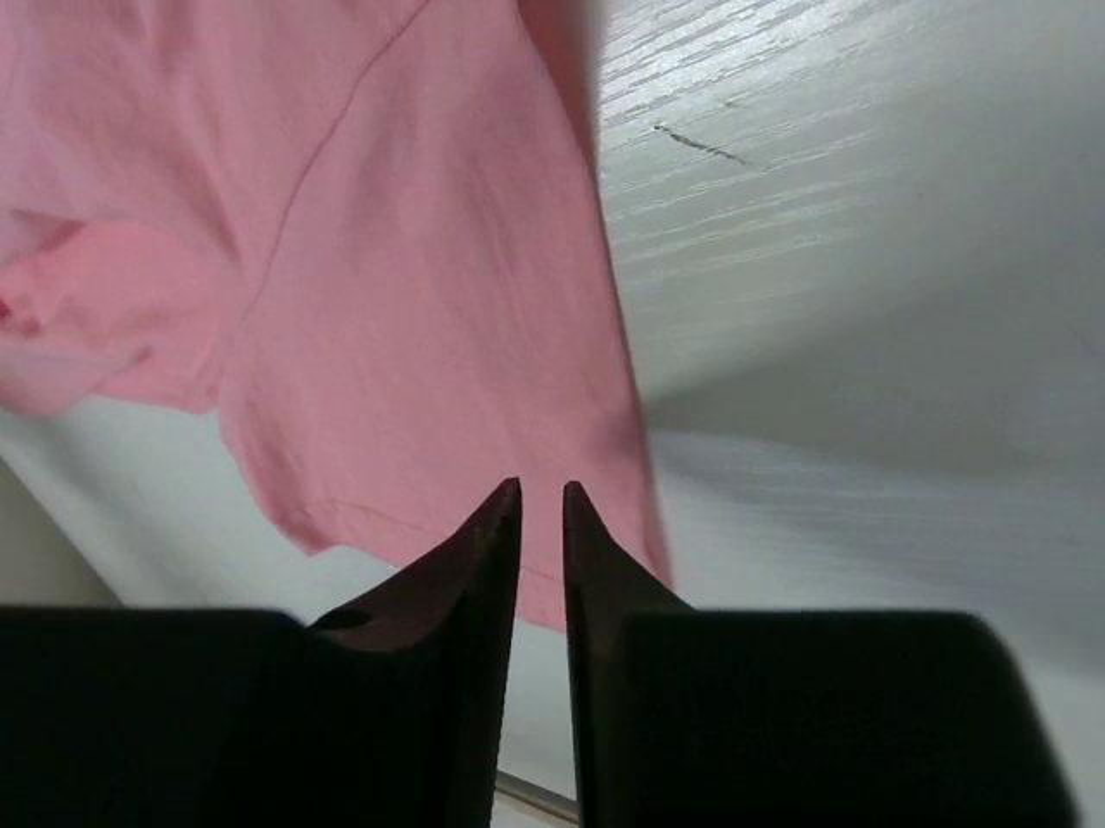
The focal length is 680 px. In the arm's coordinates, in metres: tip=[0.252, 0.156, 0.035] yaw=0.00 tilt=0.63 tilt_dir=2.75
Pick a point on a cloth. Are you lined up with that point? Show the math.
Cloth: at (313, 219)
Where the gripper would land, going straight down: (599, 439)
Gap right in the image ≈ -0.086 m
Gap up in the image ≈ 0.039 m
Image right, in the arm's axes = (cos(yaw), sin(yaw)) = (cos(0.00), sin(0.00)) = (1.000, 0.000)
Image up, in the arm's axes = (-sin(yaw), cos(yaw)) = (0.000, 1.000)
Move = gap right × image right + gap up × image up = -0.086 × (1.000, 0.000) + 0.039 × (0.000, 1.000) = (-0.086, 0.039) m
Goal = tip + move = (0.252, 0.156) + (-0.086, 0.039) = (0.166, 0.195) m
Distance to move = √((-0.086)² + 0.039²) = 0.094 m
Lined up (within 0.02 m)? 0.094 ≥ 0.02, so no
